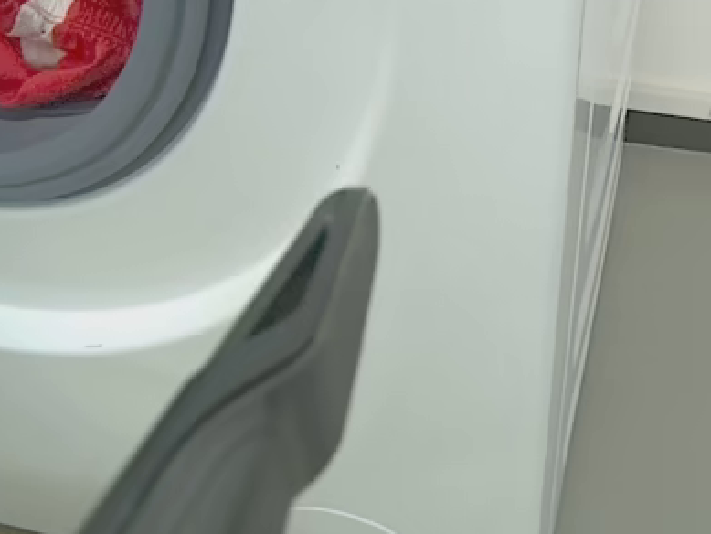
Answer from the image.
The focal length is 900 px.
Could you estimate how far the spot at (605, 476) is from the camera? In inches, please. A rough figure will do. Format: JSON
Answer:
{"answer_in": 27}
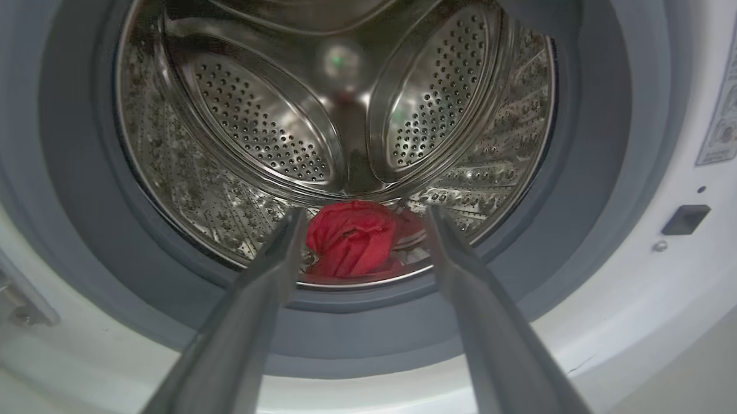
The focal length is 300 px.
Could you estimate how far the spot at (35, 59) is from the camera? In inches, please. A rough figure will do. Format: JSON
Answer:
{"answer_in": 4}
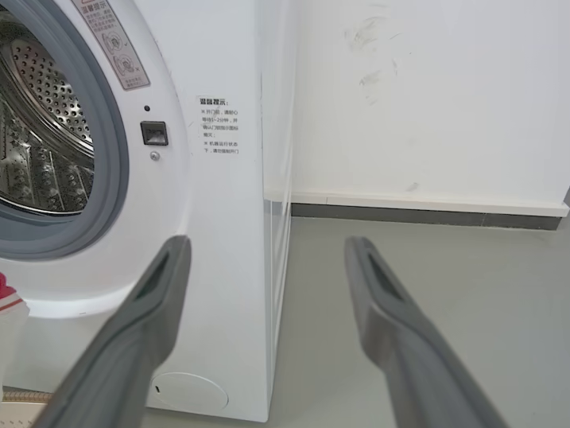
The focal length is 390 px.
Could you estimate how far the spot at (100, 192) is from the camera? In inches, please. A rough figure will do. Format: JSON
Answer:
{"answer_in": 15}
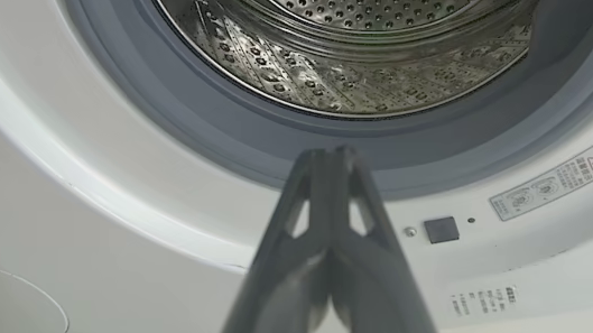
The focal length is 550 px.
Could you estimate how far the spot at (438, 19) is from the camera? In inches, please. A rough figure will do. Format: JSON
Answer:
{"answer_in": 28}
